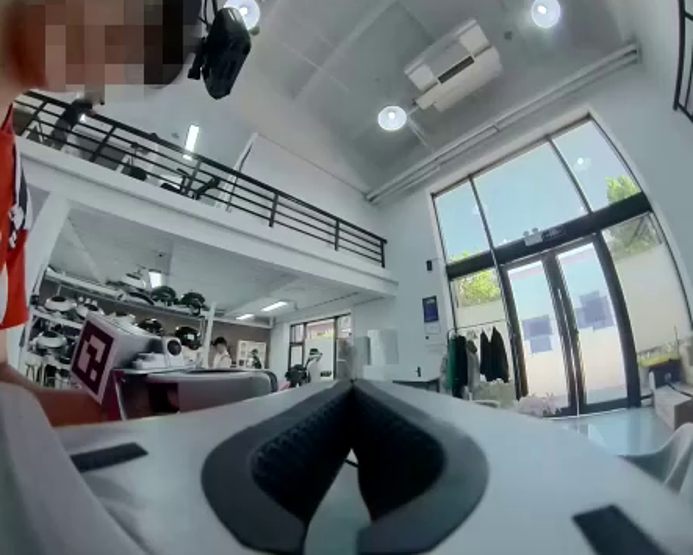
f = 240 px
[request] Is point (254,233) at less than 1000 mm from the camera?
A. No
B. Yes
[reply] A.
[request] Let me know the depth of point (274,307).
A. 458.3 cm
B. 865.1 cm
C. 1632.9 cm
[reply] A.
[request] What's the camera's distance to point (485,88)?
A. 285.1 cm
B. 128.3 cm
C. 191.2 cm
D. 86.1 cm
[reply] A.
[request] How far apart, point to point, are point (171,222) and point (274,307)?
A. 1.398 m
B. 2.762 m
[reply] B.
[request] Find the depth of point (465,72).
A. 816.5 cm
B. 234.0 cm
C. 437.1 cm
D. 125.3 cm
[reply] B.
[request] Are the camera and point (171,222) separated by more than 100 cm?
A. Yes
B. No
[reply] A.
